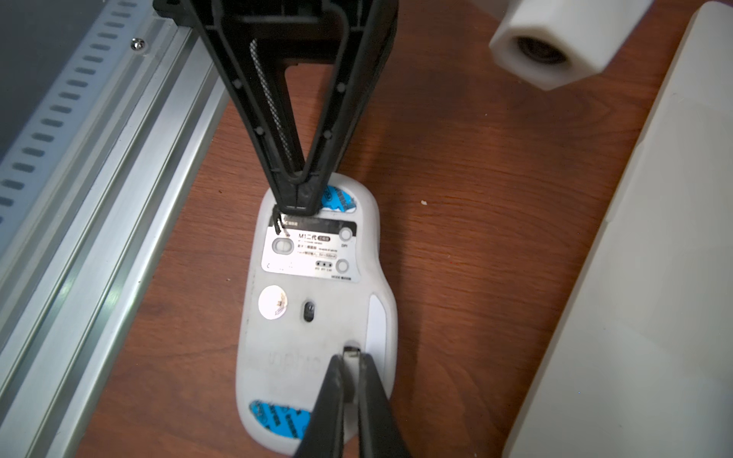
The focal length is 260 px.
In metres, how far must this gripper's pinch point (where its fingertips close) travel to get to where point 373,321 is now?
0.02

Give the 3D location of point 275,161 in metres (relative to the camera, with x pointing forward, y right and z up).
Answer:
(0.101, -0.031, 0.023)

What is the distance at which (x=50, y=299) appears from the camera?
0.478 ft

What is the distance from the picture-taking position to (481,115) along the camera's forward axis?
6.51 inches

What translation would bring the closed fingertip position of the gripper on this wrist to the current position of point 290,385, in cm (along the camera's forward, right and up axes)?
(0.7, -2.6, -0.9)

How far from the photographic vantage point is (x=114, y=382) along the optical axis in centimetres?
13.2

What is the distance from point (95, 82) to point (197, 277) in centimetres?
17.0

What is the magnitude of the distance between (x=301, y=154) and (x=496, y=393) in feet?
0.45

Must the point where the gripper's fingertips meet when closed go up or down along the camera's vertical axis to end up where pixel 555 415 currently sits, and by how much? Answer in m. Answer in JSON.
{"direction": "down", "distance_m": 0.026}

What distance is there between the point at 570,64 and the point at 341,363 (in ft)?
0.39

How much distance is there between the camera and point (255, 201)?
0.514 feet

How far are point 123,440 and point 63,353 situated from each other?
0.185ft

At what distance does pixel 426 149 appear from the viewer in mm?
160

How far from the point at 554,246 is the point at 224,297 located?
0.18 m

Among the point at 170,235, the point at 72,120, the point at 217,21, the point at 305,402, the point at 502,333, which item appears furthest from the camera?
the point at 72,120

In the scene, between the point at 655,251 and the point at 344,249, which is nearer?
the point at 344,249

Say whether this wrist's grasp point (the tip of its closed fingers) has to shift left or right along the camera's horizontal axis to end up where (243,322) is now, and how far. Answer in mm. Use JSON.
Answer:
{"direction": "left", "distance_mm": 48}

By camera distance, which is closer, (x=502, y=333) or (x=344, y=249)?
(x=344, y=249)

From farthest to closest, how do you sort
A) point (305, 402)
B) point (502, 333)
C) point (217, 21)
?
1. point (502, 333)
2. point (305, 402)
3. point (217, 21)

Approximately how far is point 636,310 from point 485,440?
0.09m

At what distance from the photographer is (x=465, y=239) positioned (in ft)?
0.47

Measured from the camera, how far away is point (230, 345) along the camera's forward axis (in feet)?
0.44

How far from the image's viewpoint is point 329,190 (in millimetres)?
109

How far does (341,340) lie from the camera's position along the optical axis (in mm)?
102

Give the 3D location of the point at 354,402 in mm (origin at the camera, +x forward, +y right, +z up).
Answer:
(73, 0, -47)

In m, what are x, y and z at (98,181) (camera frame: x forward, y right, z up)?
(0.166, -0.166, 0.026)

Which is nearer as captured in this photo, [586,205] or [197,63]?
[586,205]
